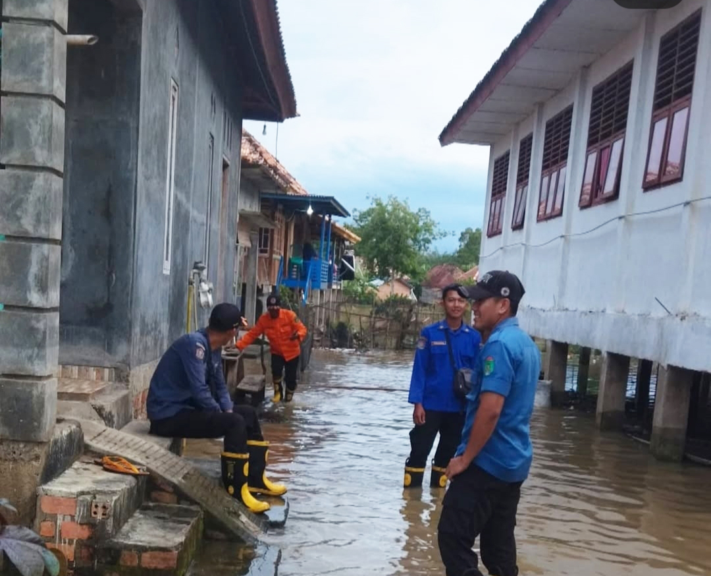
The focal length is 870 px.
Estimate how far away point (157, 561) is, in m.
4.52
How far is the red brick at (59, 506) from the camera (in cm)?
450.8
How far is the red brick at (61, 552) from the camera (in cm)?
452.7
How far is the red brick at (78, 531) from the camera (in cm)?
451.2
